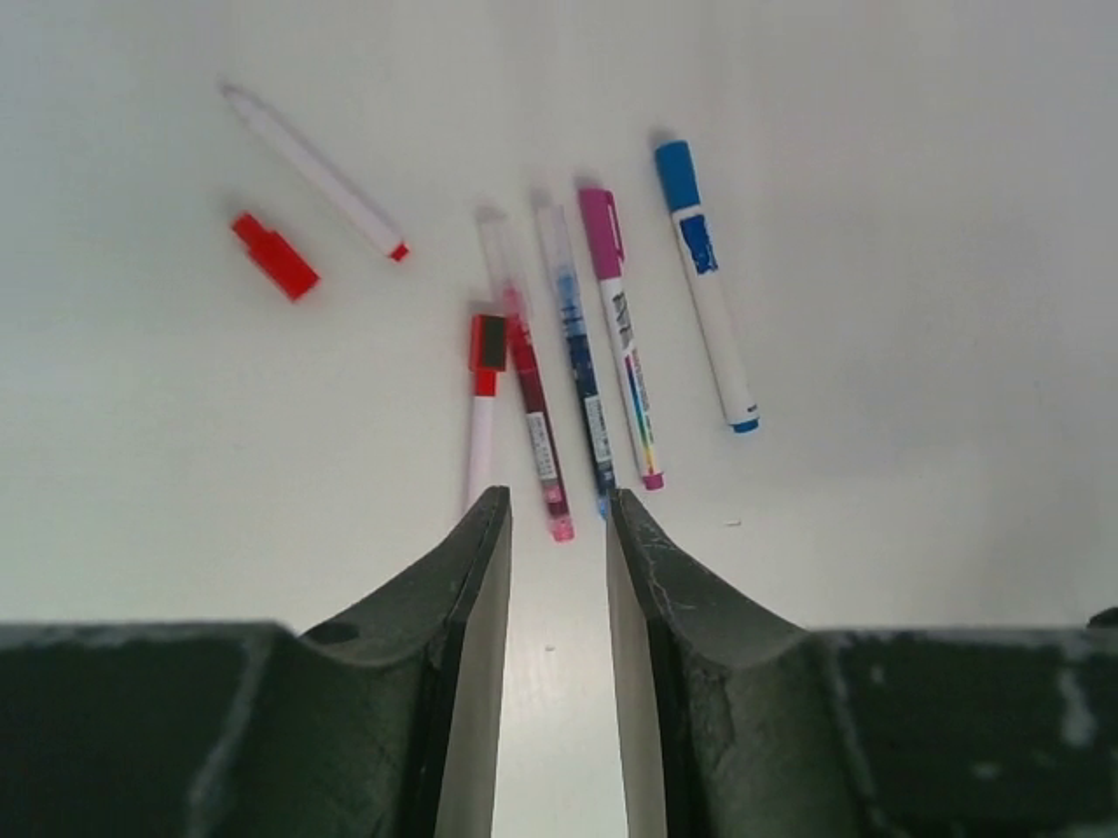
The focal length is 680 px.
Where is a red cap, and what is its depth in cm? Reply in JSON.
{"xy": [269, 248], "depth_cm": 24.3}
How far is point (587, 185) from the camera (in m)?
0.309
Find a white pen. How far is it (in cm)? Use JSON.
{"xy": [262, 121], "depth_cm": 24.8}
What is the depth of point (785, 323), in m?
0.361
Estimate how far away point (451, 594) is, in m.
0.088
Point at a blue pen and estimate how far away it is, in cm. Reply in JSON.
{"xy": [549, 217], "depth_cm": 29.1}
